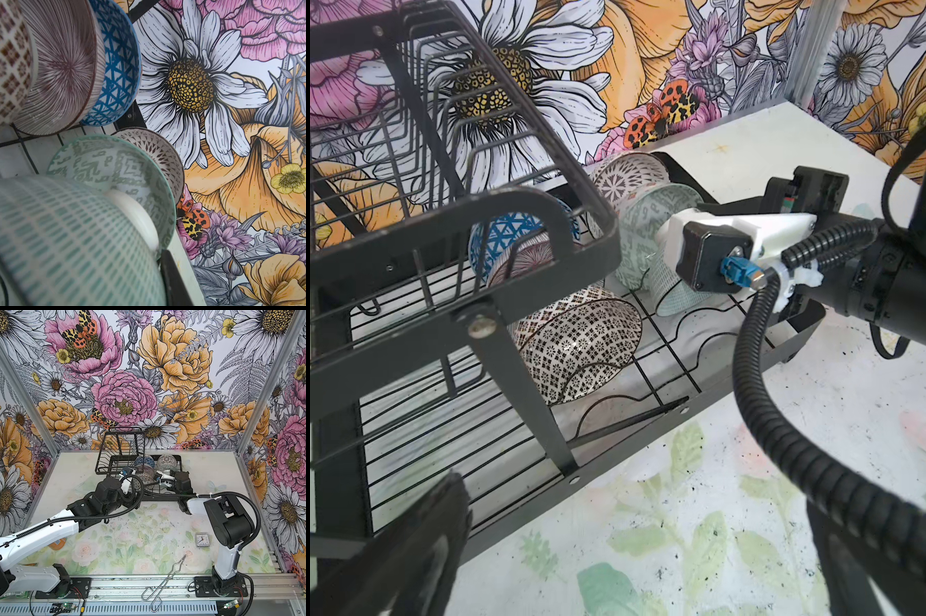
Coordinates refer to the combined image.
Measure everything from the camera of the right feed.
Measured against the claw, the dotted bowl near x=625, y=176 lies left.
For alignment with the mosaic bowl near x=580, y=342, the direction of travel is left.
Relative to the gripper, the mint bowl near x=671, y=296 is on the right.
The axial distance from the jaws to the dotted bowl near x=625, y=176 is 319 mm.
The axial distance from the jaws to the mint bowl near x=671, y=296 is 283 mm.
